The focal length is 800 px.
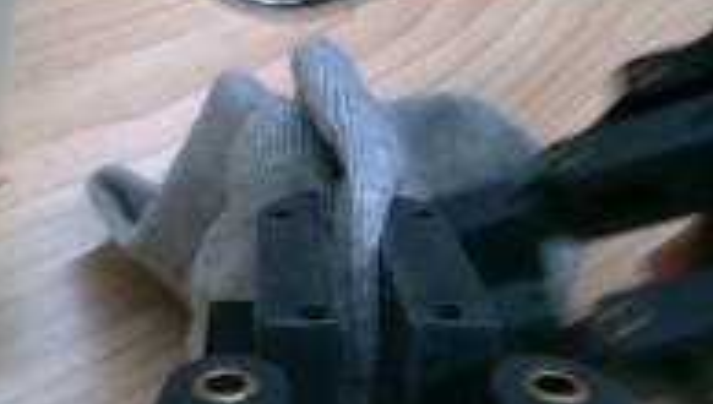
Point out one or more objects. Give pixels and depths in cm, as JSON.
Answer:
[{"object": "sock", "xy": [295, 167], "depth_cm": 10.2}]

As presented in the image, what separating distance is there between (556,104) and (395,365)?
7.82 inches

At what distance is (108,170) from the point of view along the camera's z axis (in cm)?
18.0

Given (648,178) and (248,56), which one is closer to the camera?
(648,178)

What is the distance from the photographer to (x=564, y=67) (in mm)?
279

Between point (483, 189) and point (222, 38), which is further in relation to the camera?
point (222, 38)

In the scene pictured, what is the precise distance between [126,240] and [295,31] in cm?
9.9

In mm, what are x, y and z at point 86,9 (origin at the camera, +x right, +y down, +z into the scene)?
(-73, -52, 210)

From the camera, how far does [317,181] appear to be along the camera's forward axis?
0.102m

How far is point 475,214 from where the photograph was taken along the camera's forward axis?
135 mm

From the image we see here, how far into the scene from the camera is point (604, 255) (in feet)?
0.759

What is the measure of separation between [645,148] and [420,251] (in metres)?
0.075

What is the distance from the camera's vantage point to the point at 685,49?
16.2 centimetres

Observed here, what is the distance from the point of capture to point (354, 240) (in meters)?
0.094

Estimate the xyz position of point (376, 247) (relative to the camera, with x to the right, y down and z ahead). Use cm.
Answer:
(0.2, 0.5, 9.4)

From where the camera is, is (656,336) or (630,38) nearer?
(656,336)

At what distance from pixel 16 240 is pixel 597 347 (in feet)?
0.382

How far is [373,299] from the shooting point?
3.63 inches
